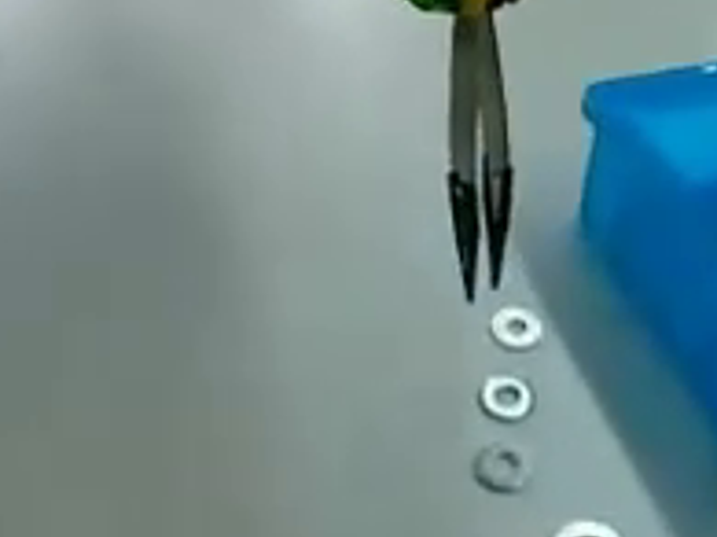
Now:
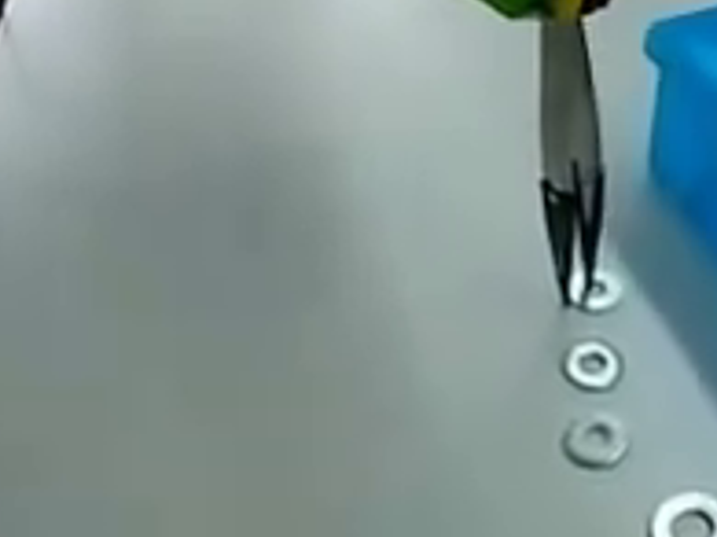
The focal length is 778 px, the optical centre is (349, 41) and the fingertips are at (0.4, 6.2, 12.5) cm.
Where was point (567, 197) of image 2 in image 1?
[473, 190]
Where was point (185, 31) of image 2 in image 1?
[142, 31]
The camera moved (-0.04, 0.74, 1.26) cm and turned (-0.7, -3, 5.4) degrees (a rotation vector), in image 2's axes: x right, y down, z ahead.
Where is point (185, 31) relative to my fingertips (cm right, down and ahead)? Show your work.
Same point in image 1: (142, 31)
Lens distortion: too large to triangulate
Depth ≈ 36.7 cm
Right of the camera = (x − centre x) × depth / focal length = (185 − 349) × 36.7 / 778 = -7.7 cm
Down from the camera = (y − centre y) × depth / focal length = (31 − 41) × 36.7 / 778 = -0.5 cm
Offset = (right, down, depth) − fingertips = (-7.7, -0.5, 36.7) − (0.4, 6.2, 12.5) = (-8.1, -6.7, 24.2) cm
Between the fingers? no
